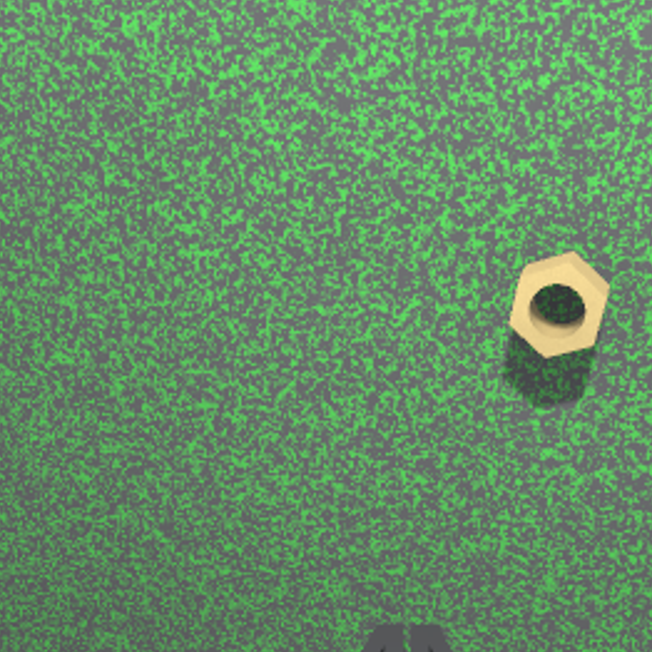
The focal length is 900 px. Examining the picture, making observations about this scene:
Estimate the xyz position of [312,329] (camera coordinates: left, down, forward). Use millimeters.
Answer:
(4, 2, 304)

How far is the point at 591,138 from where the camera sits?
255 mm

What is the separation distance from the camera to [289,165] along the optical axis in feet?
0.947

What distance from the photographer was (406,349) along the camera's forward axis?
295 millimetres

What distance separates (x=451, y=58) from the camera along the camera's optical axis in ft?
0.860

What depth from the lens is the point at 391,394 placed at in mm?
302

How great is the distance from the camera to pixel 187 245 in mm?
310

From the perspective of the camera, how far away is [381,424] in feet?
1.007

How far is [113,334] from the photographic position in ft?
1.087

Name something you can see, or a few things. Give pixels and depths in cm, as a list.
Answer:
- nut (546, 329): 26.8 cm
